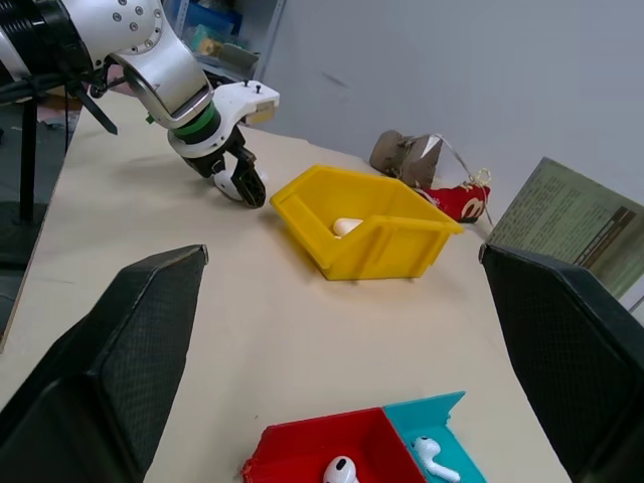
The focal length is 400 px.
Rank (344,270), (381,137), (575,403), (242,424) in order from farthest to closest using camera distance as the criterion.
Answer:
(381,137) > (344,270) > (242,424) > (575,403)

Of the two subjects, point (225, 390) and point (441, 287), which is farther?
point (441, 287)

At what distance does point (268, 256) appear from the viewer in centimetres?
39.5

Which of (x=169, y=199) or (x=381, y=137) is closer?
(x=169, y=199)

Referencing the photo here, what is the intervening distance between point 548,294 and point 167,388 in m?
0.074

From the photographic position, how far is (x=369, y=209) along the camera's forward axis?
52.4cm

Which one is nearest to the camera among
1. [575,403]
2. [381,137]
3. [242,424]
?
[575,403]

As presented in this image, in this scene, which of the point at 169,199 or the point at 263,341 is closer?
the point at 263,341

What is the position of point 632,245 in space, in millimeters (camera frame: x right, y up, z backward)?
(419, -11, -514)

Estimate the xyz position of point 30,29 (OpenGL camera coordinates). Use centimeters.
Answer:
(-18.5, 13.5, -25.5)

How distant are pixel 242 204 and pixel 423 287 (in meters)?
0.240

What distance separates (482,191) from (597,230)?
0.881 feet

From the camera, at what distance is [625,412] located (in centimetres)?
5.6

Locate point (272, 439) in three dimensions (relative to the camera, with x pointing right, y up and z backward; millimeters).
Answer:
(-21, -99, -192)

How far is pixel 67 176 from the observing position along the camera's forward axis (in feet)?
1.230

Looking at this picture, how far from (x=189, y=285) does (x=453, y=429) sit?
0.274 m

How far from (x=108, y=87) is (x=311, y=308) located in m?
0.261

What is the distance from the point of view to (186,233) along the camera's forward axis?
0.372m

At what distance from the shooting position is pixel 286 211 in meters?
0.429

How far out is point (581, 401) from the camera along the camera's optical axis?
0.209ft

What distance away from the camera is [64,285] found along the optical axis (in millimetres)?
264

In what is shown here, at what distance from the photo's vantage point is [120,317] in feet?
0.202

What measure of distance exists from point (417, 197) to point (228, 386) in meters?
0.364
